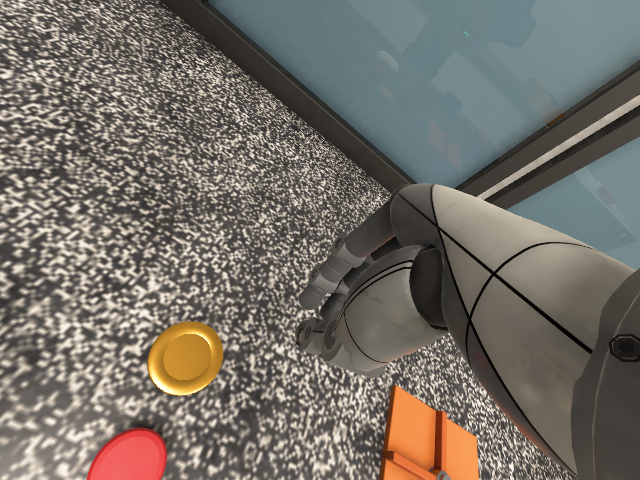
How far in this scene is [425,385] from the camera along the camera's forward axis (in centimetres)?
44.3

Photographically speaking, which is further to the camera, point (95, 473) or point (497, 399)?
point (95, 473)

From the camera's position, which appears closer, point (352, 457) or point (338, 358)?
point (338, 358)

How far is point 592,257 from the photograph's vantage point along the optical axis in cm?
5.8

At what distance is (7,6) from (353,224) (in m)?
0.57

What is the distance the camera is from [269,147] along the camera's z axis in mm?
514

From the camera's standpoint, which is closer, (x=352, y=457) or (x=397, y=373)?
(x=352, y=457)

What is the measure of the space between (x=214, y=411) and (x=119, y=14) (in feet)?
2.04

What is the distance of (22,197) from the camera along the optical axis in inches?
10.97

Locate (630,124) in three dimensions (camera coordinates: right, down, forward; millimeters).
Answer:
(491, -183, 447)

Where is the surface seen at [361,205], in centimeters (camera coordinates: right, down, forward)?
(8.5, -7.1, 58.2)

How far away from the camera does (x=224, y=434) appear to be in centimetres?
27.5

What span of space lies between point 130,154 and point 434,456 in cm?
56.2

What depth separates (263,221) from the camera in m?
0.42

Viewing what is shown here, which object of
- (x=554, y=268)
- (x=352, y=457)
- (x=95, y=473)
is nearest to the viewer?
(x=554, y=268)

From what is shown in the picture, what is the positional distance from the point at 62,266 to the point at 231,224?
7.08 inches

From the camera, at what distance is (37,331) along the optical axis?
23.9 centimetres

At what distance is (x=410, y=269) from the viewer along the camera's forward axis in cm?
8.5

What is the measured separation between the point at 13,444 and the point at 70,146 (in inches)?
11.46

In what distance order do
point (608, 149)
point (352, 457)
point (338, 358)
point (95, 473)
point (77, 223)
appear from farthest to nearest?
point (608, 149)
point (352, 457)
point (77, 223)
point (95, 473)
point (338, 358)

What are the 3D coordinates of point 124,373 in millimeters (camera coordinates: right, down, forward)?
(-177, 121, 257)

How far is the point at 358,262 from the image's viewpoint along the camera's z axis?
17.0 centimetres

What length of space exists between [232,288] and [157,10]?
1.824 feet
